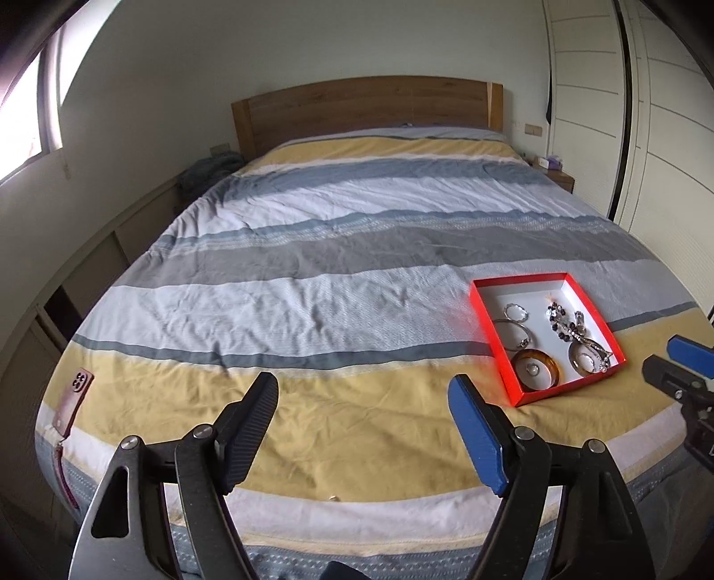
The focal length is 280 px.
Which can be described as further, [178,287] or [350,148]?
[350,148]

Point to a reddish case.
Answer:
(74, 395)

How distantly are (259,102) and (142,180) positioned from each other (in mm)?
918

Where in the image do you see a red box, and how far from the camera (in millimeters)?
(492, 338), 340 millimeters

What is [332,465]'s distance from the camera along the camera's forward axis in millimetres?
250

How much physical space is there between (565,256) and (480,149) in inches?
42.67

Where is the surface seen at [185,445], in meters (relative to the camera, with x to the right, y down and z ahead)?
(-0.053, 0.042, 0.061)

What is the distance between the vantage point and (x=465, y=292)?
438mm

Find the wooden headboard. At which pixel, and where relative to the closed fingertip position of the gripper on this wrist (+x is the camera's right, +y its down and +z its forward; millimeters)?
(366, 107), offset (25, -1304, 1326)

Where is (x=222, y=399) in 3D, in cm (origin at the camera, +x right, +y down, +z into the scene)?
(-18.7, 12.8, 31.7)

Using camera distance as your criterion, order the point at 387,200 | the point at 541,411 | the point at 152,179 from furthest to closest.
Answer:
the point at 152,179 > the point at 387,200 > the point at 541,411

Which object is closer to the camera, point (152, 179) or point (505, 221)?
point (505, 221)

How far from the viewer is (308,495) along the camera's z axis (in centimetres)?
23.0

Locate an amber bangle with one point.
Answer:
(536, 369)

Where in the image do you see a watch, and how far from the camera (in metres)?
(580, 318), 0.356 metres

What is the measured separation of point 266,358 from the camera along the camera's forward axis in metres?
0.371

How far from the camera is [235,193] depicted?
1056mm

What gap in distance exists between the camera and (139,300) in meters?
0.480

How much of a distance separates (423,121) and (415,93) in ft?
0.678

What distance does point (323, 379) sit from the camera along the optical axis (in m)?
0.340

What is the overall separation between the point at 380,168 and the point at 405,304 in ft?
2.832

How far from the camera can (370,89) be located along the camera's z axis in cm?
137.4
